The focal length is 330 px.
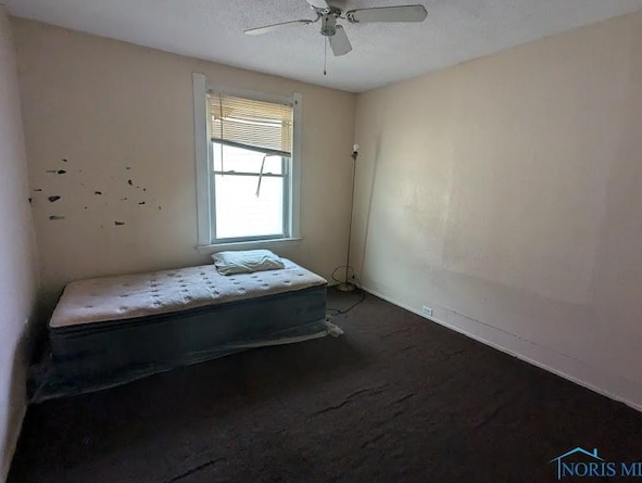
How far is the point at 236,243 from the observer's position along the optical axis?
11.6 feet

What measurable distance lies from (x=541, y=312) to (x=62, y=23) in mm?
4098

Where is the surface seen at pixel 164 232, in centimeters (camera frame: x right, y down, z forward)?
(-146, -8, 310)

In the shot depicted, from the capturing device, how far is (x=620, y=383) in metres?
2.13

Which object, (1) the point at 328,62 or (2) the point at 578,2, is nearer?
(2) the point at 578,2

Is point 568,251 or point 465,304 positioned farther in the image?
point 465,304

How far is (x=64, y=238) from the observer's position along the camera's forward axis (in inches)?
106

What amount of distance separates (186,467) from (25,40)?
3.00m

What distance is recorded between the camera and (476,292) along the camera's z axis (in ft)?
9.62

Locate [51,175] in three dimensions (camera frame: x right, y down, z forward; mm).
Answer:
(-2082, -513, 2575)

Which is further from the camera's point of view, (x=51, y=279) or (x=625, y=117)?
(x=51, y=279)

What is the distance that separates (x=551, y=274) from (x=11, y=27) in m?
4.19

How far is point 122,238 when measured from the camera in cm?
292

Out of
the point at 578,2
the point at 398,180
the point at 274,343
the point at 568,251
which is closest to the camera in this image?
the point at 578,2

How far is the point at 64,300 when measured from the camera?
2340mm

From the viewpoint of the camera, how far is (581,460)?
1.71 meters

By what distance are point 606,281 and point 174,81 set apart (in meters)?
3.67

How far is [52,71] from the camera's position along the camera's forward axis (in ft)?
8.09

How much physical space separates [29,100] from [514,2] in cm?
331

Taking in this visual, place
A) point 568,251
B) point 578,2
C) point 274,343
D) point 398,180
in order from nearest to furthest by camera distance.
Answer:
point 578,2 < point 568,251 < point 274,343 < point 398,180

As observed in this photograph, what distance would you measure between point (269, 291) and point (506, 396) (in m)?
1.85

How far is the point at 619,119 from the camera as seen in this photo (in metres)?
2.03

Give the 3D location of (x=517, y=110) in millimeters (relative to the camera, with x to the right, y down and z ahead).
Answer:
(1513, -1013, 2518)
